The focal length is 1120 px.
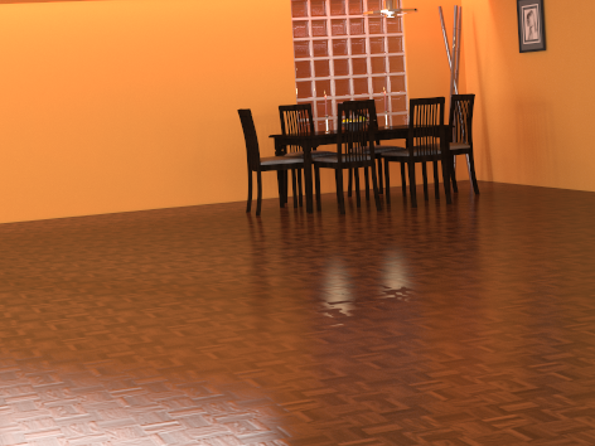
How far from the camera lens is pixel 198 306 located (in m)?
4.90

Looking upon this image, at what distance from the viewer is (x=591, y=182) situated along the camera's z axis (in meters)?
8.78

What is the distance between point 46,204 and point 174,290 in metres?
3.91

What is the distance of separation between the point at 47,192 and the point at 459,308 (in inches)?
201

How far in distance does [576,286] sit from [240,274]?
65.9 inches

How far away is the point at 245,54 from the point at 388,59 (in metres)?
1.36

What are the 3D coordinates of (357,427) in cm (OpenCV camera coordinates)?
(16, 55, 309)

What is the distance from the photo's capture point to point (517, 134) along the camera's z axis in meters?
9.62

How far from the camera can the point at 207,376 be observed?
3.70 m

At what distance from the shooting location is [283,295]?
5.08 metres

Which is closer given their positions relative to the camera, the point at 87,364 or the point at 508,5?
the point at 87,364

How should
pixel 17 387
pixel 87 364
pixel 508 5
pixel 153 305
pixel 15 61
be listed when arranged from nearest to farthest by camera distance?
1. pixel 17 387
2. pixel 87 364
3. pixel 153 305
4. pixel 15 61
5. pixel 508 5

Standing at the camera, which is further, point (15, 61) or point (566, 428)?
point (15, 61)

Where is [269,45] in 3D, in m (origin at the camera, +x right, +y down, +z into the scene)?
(-0.24, -1.52, 9.55)

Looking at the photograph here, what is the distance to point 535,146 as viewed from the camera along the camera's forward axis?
371 inches

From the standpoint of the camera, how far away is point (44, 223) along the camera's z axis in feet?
28.3

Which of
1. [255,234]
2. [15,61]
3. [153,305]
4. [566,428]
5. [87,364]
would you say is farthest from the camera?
[15,61]

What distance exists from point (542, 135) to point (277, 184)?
2234 mm

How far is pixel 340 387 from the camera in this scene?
349cm

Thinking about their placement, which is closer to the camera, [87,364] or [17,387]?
[17,387]

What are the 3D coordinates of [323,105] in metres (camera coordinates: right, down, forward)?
(0.22, -1.03, 9.80)

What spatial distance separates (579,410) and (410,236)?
144 inches

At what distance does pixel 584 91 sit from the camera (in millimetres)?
8720
